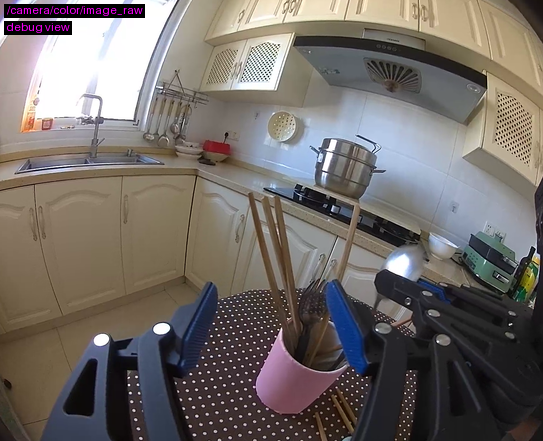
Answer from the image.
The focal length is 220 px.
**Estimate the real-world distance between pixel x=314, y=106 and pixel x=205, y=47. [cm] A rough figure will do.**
102

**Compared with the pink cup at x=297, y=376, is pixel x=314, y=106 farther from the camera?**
Yes

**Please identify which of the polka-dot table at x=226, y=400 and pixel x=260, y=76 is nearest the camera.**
polka-dot table at x=226, y=400

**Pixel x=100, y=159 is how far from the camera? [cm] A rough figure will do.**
92

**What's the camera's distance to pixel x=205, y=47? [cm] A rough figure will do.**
129

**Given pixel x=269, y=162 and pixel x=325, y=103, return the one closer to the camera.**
pixel x=325, y=103

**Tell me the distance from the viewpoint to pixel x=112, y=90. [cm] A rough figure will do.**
100

